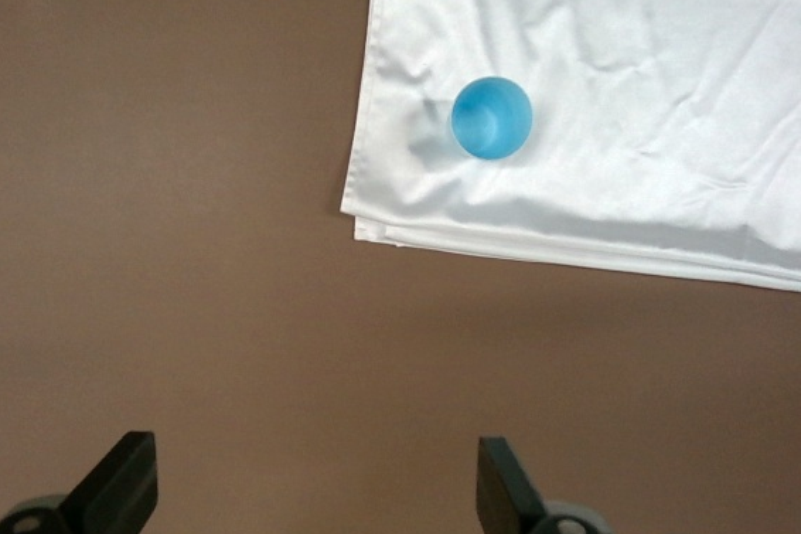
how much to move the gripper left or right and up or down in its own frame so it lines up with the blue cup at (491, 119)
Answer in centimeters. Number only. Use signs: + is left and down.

(-13.6, -15.4)

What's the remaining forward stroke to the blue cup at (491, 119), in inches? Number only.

13.7

